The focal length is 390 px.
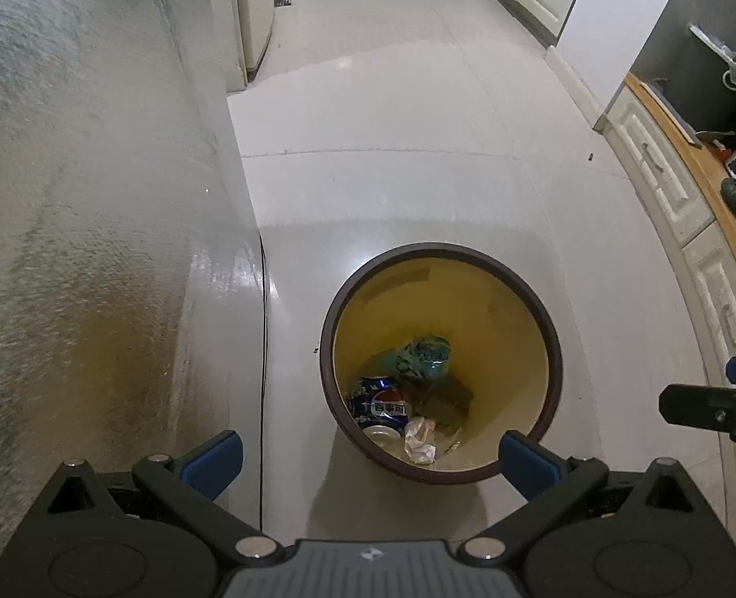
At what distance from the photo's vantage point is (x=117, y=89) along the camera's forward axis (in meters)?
0.147

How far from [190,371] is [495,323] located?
351mm

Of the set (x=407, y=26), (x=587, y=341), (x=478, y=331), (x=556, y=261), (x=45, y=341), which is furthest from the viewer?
(x=407, y=26)

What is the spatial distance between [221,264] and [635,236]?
0.958 metres

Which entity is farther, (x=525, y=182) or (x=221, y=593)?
(x=525, y=182)

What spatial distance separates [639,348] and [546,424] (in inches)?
20.91

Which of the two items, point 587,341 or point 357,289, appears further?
point 587,341

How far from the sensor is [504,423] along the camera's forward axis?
1.408 feet

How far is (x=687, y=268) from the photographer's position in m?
0.725

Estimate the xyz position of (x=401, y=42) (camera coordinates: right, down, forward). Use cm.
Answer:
(11.3, -89.7, 112.6)

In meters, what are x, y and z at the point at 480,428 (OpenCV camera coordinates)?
(0.158, 0.179, 0.503)

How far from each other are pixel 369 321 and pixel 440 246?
12.9cm

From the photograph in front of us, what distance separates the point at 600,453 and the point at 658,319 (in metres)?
0.374

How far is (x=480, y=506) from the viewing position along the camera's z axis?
0.528 metres

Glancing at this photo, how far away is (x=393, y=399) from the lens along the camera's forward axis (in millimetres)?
554

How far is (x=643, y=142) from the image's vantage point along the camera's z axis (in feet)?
2.664

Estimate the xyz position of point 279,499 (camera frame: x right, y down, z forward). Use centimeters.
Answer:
(-13.4, 29.6, 51.3)

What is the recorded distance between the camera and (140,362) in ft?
0.620

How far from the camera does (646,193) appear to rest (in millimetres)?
847

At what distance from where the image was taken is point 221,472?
112 mm

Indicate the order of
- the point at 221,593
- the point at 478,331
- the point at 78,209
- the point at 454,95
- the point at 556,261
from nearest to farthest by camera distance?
the point at 221,593 < the point at 78,209 < the point at 478,331 < the point at 556,261 < the point at 454,95

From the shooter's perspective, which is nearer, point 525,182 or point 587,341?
point 587,341

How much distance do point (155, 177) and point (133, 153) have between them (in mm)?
32
